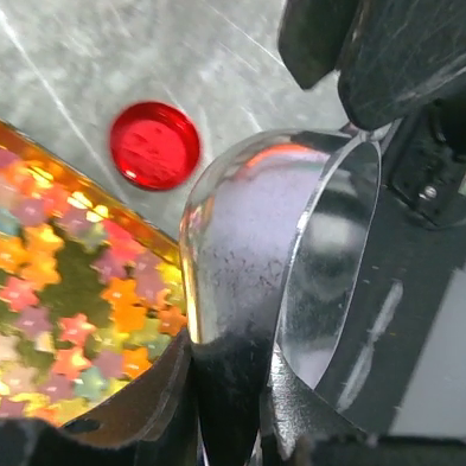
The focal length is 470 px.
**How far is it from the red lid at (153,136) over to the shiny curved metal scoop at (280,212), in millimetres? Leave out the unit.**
271

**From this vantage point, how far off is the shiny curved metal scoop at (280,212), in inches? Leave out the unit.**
3.6

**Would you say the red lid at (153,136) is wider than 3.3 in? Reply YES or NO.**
NO

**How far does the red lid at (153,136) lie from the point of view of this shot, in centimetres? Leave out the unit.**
33.4

